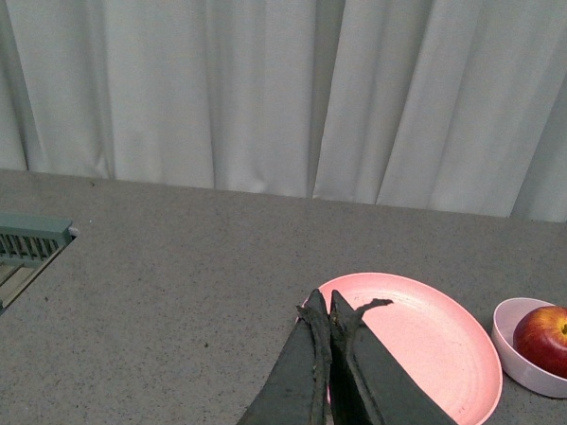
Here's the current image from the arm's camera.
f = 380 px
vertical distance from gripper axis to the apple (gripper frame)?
Down 22.2 cm
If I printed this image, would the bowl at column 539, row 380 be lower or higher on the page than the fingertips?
Lower
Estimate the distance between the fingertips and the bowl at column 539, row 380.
Around 40.9 cm
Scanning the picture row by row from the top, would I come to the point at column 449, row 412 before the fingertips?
No
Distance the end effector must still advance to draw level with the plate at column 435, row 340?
Around 24.9 cm
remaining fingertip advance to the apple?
Around 20.6 cm
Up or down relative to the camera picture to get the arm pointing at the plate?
Down
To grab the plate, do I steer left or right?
Right
